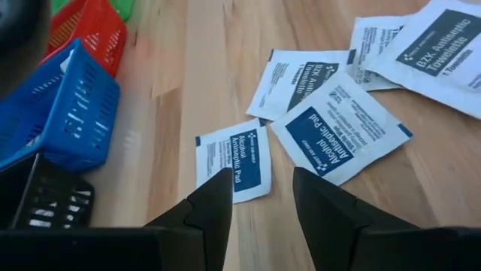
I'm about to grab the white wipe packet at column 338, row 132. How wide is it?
Looks like 5.0 centimetres.
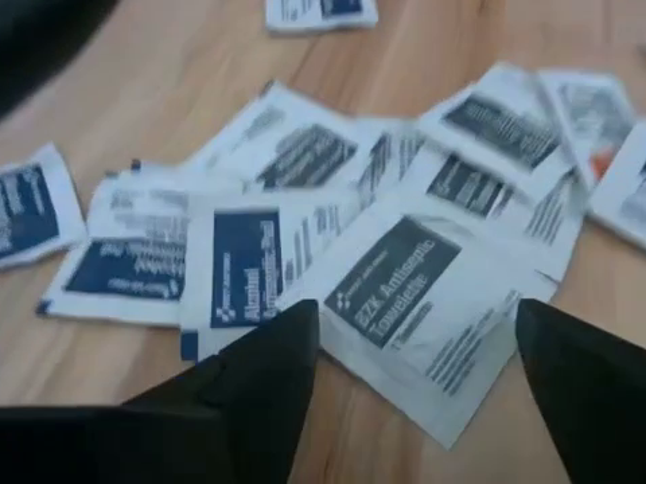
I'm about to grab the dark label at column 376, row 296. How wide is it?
Looks like 2.0 centimetres.
